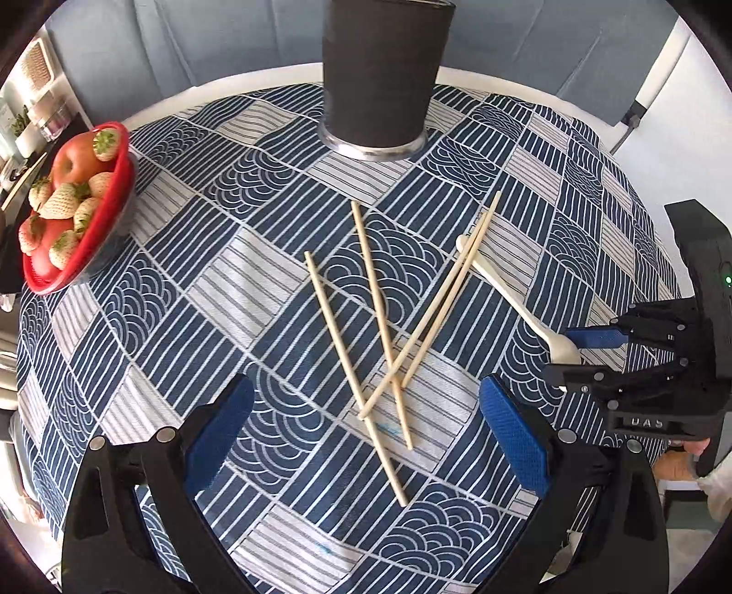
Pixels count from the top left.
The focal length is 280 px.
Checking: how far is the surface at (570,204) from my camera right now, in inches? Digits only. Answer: 10.1
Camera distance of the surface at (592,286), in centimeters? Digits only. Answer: 22.0
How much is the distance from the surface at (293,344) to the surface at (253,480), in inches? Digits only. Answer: 4.0
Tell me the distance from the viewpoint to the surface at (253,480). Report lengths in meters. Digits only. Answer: 0.147
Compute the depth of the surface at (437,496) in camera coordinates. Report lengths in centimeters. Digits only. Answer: 15.2
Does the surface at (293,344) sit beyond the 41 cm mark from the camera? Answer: No
